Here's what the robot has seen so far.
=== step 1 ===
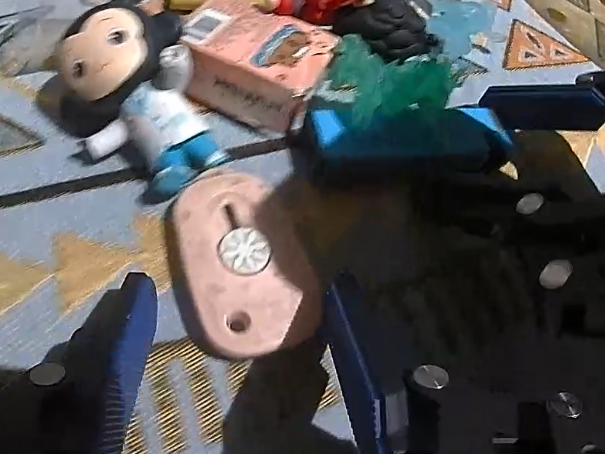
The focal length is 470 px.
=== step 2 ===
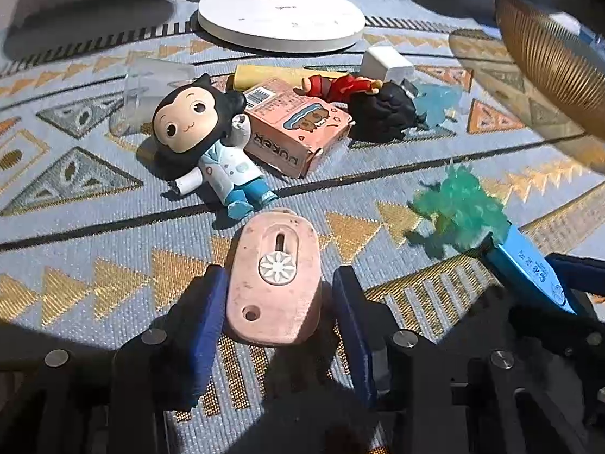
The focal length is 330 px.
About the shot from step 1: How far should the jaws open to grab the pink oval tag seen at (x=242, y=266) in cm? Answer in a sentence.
Side to side, the width of the pink oval tag seen at (x=242, y=266) is about 3.5 centimeters.
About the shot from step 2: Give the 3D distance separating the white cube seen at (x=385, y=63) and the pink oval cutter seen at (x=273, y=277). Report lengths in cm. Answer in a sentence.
The vector from the white cube seen at (x=385, y=63) to the pink oval cutter seen at (x=273, y=277) has a length of 16.2 centimeters.
